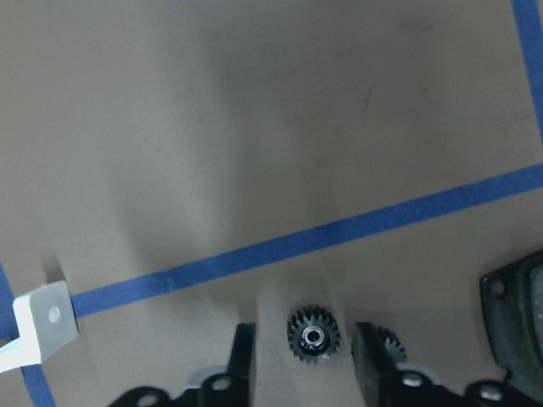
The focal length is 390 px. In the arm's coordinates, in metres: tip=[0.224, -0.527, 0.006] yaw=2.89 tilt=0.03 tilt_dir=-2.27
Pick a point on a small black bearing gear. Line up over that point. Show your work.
Small black bearing gear: pixel (314, 337)
Going straight down, the gripper lands at: (302, 337)
Gap right in the image ≈ 0.005 m
Gap up in the image ≈ 0.000 m
Image right, in the arm's axes = (cos(yaw), sin(yaw)) = (cos(2.89), sin(2.89)) = (-0.969, 0.249)
Image up, in the arm's axes = (-sin(yaw), cos(yaw)) = (-0.249, -0.969)
Move = gap right × image right + gap up × image up = 0.005 × (-0.969, 0.249) + 0.000 × (-0.249, -0.969) = (-0.005, 0.001) m
Target = tip + move = (0.224, -0.527) + (-0.005, 0.001) = (0.219, -0.526) m
Distance to move = √((-0.005)² + 0.001²) = 0.005 m
Lined up before the move (within 0.02 m)? 0.005 < 0.02, so yes
